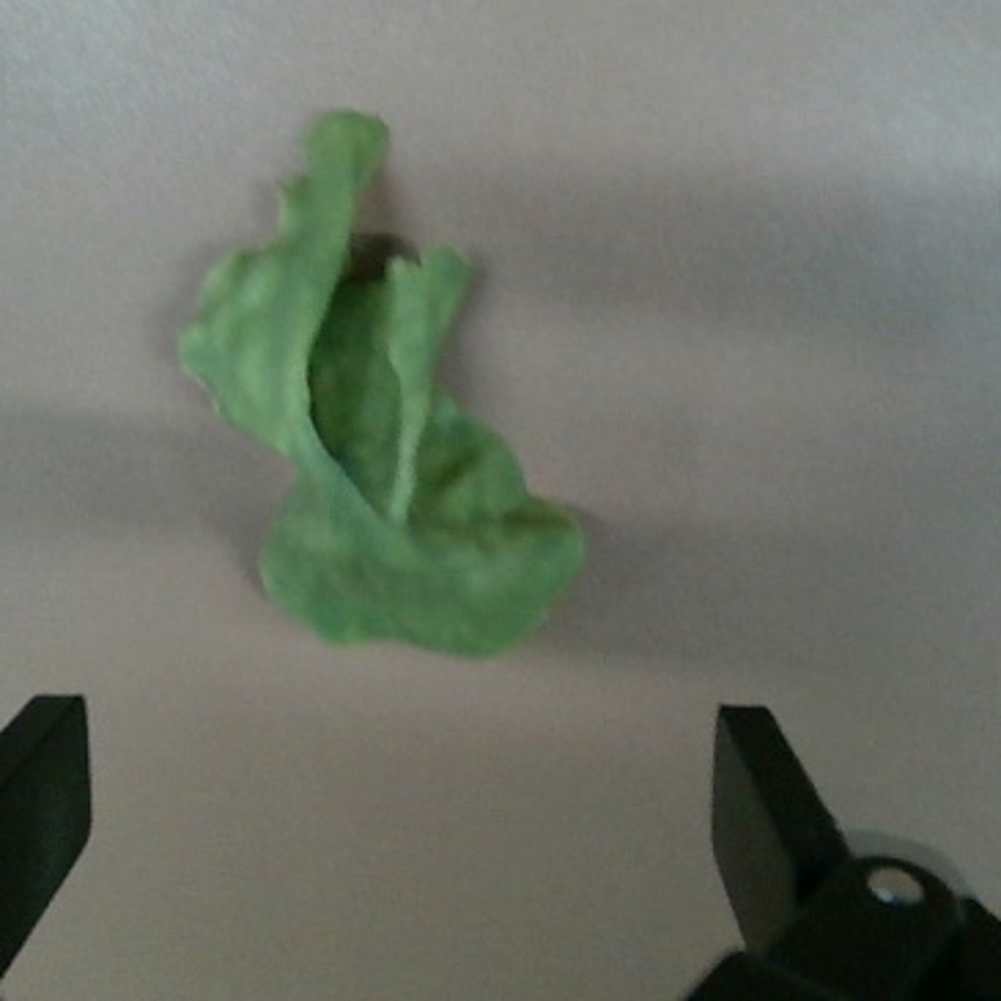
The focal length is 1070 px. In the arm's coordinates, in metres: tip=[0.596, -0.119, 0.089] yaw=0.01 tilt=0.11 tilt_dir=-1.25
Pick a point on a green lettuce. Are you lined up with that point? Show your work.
Green lettuce: at (409, 536)
Spot straight below the gripper: (411, 589)
Offset right in the image ≈ 0.000 m
Offset up in the image ≈ 0.013 m
Image right, in the arm's axes = (cos(yaw), sin(yaw)) = (cos(0.01), sin(0.01)) = (1.000, 0.010)
Image up, in the arm's axes = (-sin(yaw), cos(yaw)) = (-0.010, 1.000)
Move = offset right × image right + offset up × image up = 0.000 × (1.000, 0.010) + 0.013 × (-0.010, 1.000) = (0.000, 0.013) m
Goal = tip + move = (0.596, -0.119) + (0.000, 0.013) = (0.596, -0.106) m
Distance to move = √(0.000² + 0.013²) = 0.013 m
Lined up (within 0.02 m)? 0.013 < 0.02, so yes
